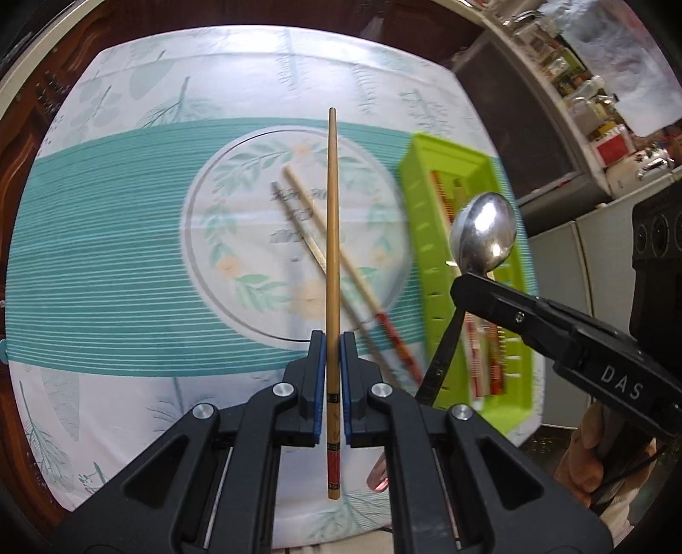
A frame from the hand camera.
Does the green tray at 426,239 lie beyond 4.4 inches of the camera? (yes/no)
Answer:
yes
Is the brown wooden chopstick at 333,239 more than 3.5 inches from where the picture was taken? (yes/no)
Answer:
yes
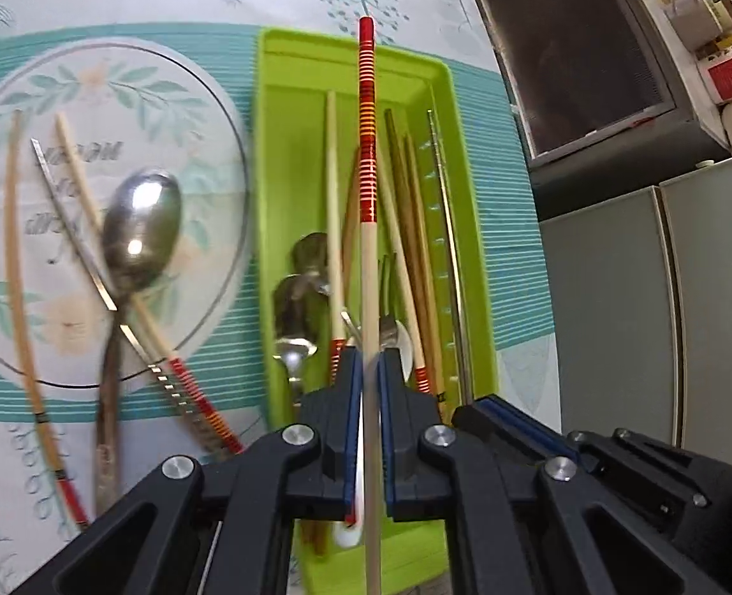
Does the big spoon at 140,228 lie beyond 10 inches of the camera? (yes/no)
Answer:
no
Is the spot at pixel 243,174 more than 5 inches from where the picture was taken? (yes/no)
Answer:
yes
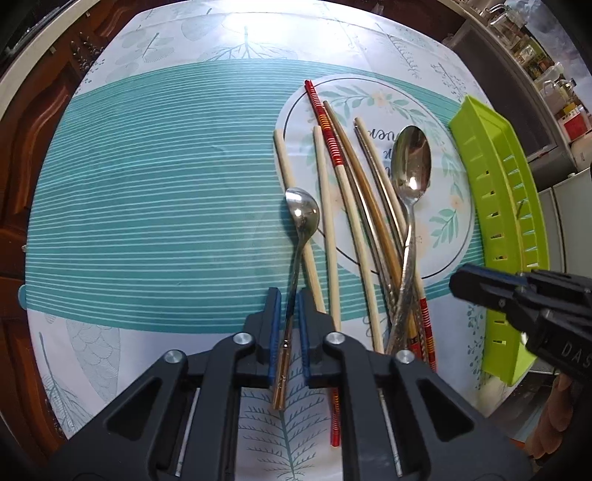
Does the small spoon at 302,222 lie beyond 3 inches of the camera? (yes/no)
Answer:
yes
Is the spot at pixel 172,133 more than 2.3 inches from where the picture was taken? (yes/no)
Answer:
yes
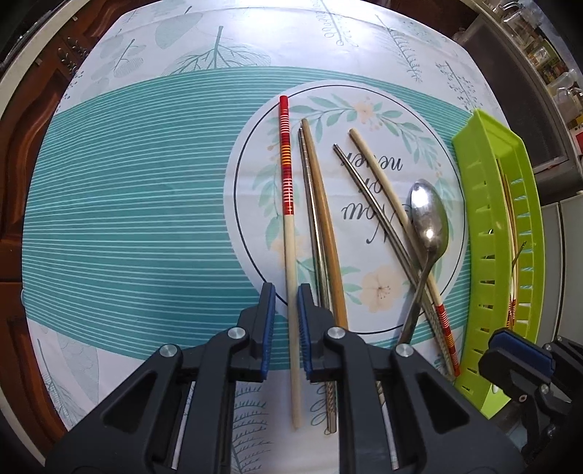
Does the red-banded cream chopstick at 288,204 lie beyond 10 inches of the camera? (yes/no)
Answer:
no
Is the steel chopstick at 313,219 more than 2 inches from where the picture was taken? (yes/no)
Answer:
yes
